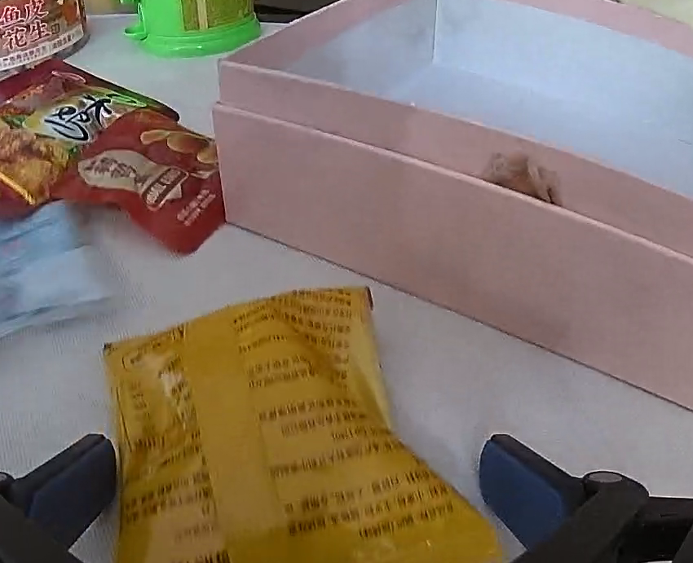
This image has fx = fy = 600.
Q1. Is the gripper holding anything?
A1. Its open jaws are on either side of a yellow packet, but don't clearly grip it.

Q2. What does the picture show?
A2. A gripper is positioned around a yellow packet on a white surface, with an open pink box, other colourful packets and a green object nearby.

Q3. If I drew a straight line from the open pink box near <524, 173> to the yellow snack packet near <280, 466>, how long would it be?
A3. About 0.097 m.

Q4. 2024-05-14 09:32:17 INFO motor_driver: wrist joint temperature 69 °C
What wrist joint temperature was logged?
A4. 69 °C

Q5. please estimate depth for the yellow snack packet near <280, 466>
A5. About 0.124 m.

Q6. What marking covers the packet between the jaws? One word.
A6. Text

